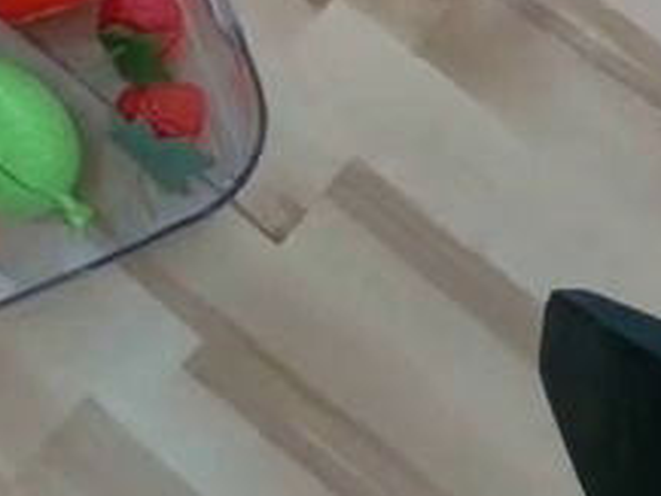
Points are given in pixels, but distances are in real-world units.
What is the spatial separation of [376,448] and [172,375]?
77mm

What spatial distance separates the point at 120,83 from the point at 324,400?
0.455 feet

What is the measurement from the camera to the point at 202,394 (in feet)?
1.200

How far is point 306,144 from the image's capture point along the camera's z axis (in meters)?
0.373

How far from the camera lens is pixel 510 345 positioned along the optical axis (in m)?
0.371

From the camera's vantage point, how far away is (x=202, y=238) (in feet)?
1.211

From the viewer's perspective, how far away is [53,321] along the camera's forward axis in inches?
14.37

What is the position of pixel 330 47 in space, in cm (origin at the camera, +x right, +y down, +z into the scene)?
(-0.1, -7.6, 37.6)

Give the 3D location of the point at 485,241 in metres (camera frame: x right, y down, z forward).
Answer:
(0.054, -0.003, 0.373)

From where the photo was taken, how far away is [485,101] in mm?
376

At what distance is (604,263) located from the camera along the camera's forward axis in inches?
14.72

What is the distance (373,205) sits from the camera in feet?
1.221

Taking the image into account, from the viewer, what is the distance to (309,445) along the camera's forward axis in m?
0.366

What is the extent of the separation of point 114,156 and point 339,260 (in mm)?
92

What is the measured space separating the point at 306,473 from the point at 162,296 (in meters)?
0.081

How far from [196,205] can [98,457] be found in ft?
0.327

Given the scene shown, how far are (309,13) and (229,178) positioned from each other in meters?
0.070

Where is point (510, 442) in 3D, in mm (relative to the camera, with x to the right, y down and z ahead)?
(60, 67, 369)
